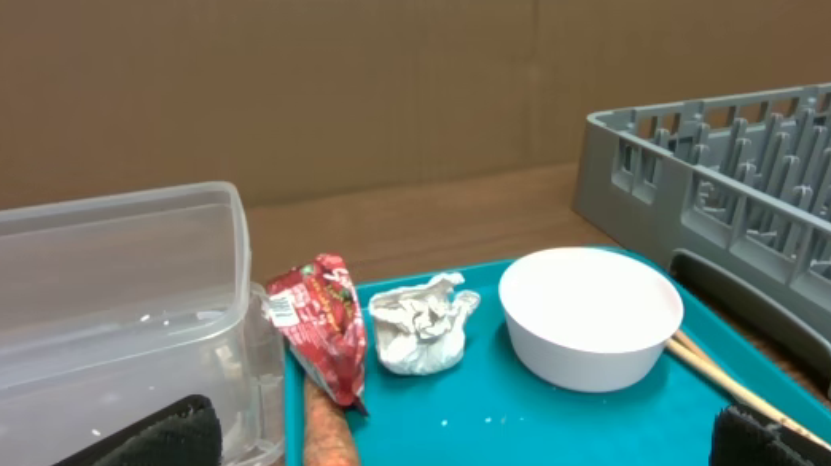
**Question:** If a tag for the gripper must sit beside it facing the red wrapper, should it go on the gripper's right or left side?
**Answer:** left

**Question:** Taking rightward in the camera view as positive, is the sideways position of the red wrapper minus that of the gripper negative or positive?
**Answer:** negative

